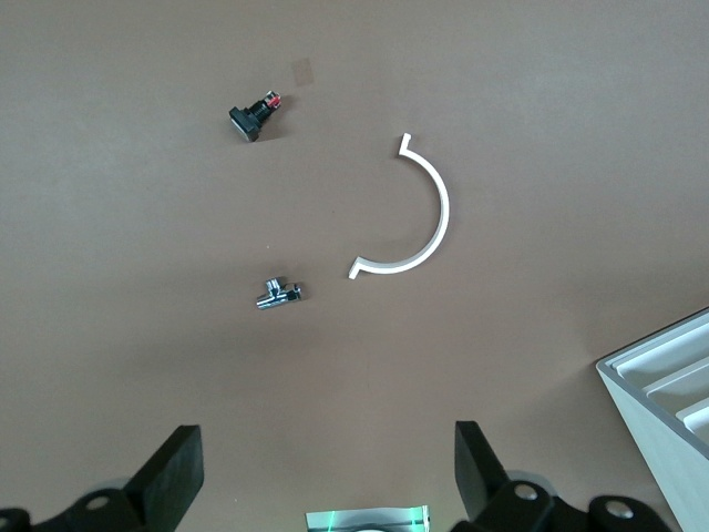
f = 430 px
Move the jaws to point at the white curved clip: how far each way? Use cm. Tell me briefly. 2.0 cm right and 3.4 cm up, roughly.
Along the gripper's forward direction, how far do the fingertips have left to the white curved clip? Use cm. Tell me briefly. 39.9 cm along the approach axis.
